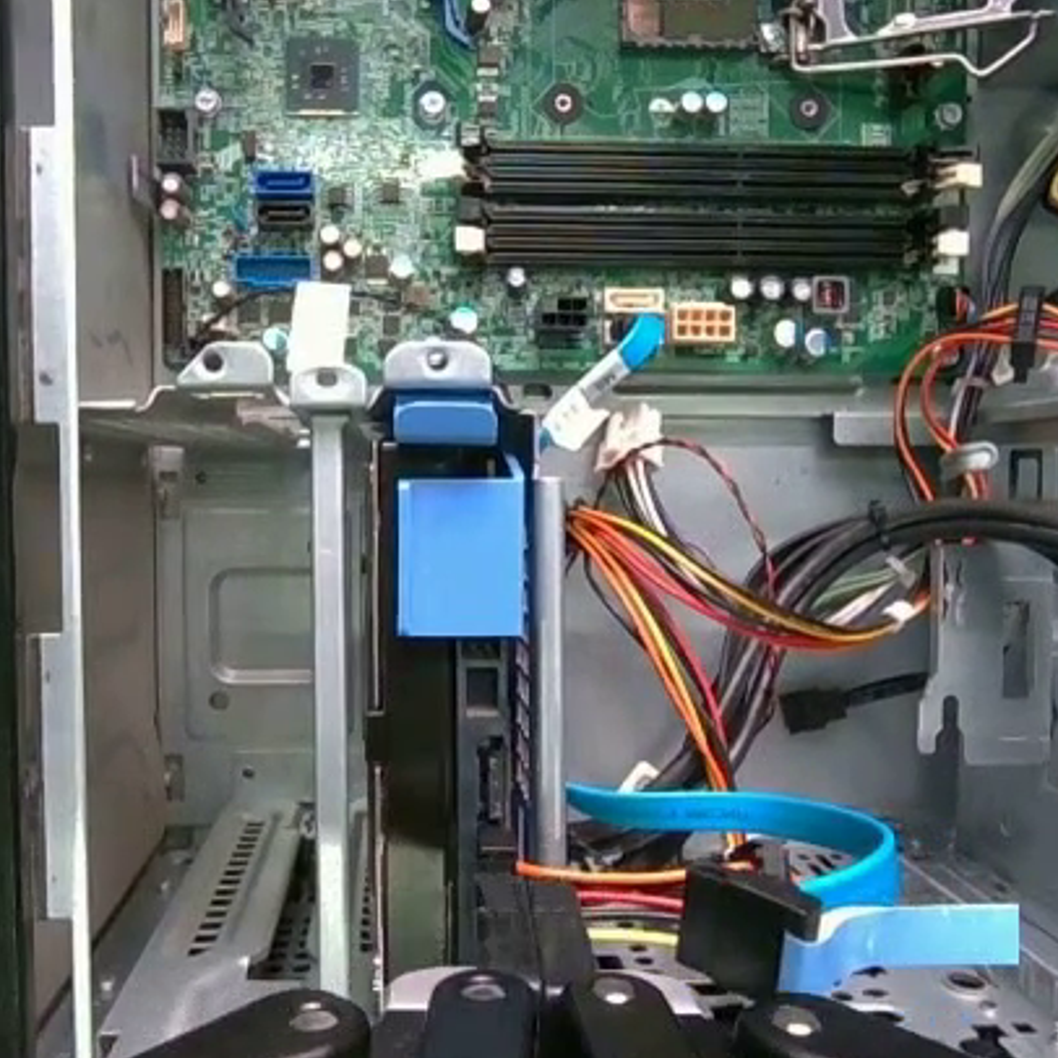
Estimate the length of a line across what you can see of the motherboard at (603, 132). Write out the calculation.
Actual span ≈ 24.2 cm
Endpoints: (160, 132), (965, 132)
Span in the image = 965 - 160 = 805 px
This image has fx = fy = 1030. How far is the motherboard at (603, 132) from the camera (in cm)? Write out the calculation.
Depth = focal length · actual span / span in the image = 1030 · 24.2 / 805 = 31.0 cm
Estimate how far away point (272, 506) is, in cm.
32.2
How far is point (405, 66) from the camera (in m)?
0.30
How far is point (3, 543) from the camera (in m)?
0.15
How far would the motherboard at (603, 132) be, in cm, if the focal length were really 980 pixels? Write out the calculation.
Depth = focal length · actual span / span in the image = 980 · 24.2 / 805 = 29.5 cm
